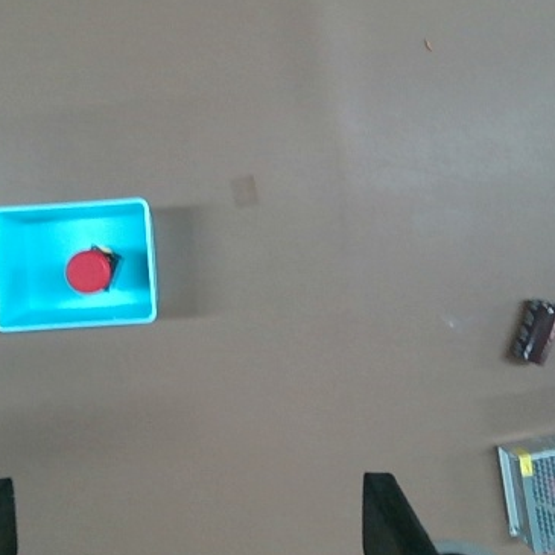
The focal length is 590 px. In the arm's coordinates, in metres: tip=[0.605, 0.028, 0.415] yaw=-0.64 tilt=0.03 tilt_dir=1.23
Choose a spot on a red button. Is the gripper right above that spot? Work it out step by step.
Red button: pixel (88, 268)
Where the gripper would land: (224, 305)
Error right in the image ≈ -0.114 m
Error up in the image ≈ 0.045 m
Image right, in the arm's axes = (cos(yaw), sin(yaw)) = (cos(-0.64), sin(-0.64)) = (0.802, -0.597)
Image up, in the arm's axes = (-sin(yaw), cos(yaw)) = (0.597, 0.802)
Move = error right × image right + error up × image up = -0.114 × (0.802, -0.597) + 0.045 × (0.597, 0.802) = (-0.065, 0.104) m
Target = tip + move = (0.605, 0.028) + (-0.065, 0.104) = (0.540, 0.132) m
Length of the move = √((-0.065)² + 0.104²) = 0.123 m
Lined up (within 0.02 m)? 0.123 ≥ 0.02, so no
